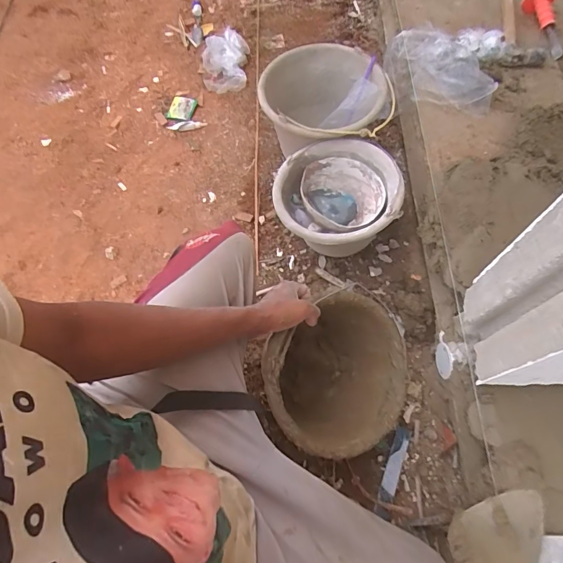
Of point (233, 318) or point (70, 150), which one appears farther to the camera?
point (70, 150)

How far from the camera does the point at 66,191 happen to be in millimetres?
1057

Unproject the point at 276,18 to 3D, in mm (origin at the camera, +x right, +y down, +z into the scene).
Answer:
(-16, -900, 1312)

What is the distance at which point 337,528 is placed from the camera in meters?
0.563

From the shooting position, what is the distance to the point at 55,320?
38.7 cm

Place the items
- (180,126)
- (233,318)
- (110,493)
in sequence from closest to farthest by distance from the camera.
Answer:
(110,493) < (233,318) < (180,126)

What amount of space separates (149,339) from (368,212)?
0.589 meters

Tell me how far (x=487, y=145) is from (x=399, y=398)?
0.569m

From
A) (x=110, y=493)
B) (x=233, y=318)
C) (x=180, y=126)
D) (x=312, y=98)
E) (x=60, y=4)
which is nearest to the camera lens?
(x=110, y=493)

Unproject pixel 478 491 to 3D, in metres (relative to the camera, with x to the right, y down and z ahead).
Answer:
(0.275, 0.292, 0.598)

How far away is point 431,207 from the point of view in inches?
30.17

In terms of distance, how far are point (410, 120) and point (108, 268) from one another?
0.814 m

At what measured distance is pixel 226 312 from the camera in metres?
0.543

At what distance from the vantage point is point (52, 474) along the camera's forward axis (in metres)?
0.226

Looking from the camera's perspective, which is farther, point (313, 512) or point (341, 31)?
point (341, 31)

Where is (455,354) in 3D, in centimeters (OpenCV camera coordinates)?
(29.8, 12.3, 71.1)

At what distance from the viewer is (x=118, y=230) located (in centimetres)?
101.7

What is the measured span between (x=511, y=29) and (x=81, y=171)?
1171mm

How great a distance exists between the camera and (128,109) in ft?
3.896

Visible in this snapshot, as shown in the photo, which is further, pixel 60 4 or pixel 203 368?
pixel 60 4

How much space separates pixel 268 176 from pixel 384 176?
1.006ft

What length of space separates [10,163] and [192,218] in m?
0.566

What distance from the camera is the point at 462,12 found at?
102.6cm
